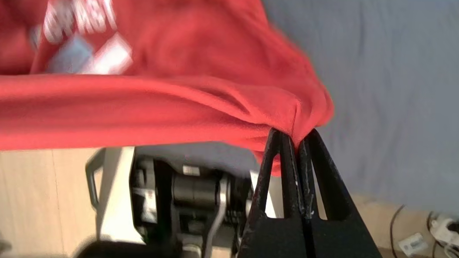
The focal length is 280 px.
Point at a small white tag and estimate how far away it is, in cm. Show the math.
Pixel: (412, 245)
Endpoints: (402, 250), (423, 239)
Span in the image = sqrt((423 - 402)^2 + (250 - 239)^2) = 24 px
Real span ≈ 7.9 cm
Depth = focal length * real span / span in the image = 280 * 7.9 / 24 = 92.2 cm
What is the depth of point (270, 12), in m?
0.229
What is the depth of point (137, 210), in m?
0.770
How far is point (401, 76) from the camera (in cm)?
24.5
